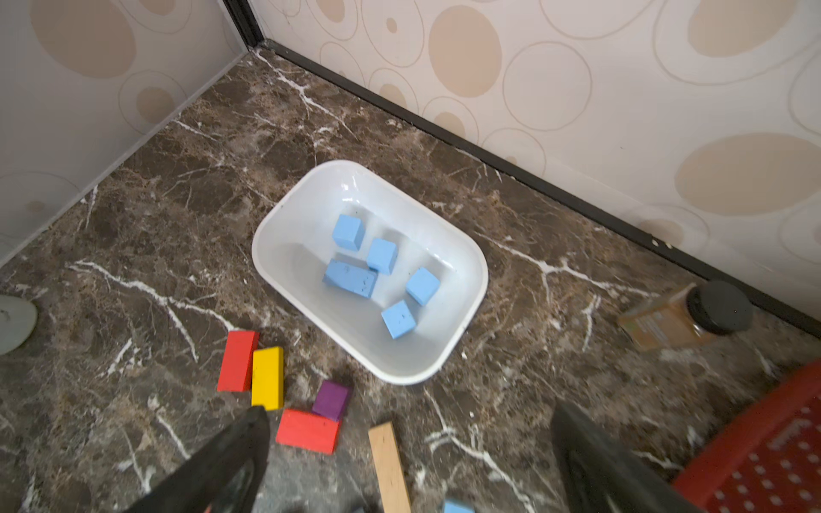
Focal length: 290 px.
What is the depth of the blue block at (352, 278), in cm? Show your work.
True size ≈ 6.3 cm
Opposite edges: (326, 269), (374, 286)
Apparent size = √((374 − 326)² + (286 − 269)²) = 51 px
Depth = focal length × true size / apparent size = 290 × 6.3 / 51 = 35.8 cm
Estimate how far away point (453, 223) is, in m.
0.394
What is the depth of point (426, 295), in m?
0.327
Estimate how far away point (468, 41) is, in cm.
35.9
